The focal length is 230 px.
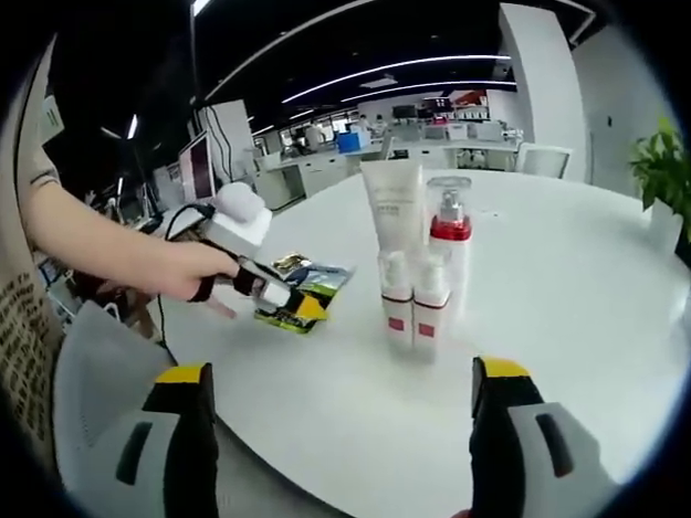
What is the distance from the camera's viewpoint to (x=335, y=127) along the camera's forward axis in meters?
4.999

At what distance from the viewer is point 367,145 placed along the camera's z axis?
3010 mm

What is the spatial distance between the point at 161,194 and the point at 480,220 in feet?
16.938

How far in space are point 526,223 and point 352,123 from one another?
558.0 cm

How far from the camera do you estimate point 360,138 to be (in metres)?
2.900

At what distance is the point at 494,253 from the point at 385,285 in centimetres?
28.1

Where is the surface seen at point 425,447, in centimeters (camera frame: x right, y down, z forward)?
(6.8, 15.9, 13.9)

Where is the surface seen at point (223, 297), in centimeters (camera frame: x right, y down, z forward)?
(-24.3, 7.7, 41.6)

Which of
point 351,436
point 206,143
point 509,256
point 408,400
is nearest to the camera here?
point 351,436

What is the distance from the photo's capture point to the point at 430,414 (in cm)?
16.6

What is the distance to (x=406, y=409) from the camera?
0.583 feet

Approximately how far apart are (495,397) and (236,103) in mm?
5180

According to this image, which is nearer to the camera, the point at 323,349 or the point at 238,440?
the point at 238,440

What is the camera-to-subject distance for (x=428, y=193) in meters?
0.189

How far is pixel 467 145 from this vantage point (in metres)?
2.040

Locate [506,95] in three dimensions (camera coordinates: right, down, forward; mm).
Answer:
(3497, -3531, 3140)

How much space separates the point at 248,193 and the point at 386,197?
5.66 inches

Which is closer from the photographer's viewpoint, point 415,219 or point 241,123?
point 415,219

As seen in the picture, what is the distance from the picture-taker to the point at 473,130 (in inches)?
89.01

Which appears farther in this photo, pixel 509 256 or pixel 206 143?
pixel 206 143

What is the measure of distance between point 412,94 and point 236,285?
5.690 metres

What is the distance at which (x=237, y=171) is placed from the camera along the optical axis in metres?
3.583

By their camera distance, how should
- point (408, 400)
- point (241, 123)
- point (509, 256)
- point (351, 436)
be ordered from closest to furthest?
point (351, 436) → point (408, 400) → point (509, 256) → point (241, 123)
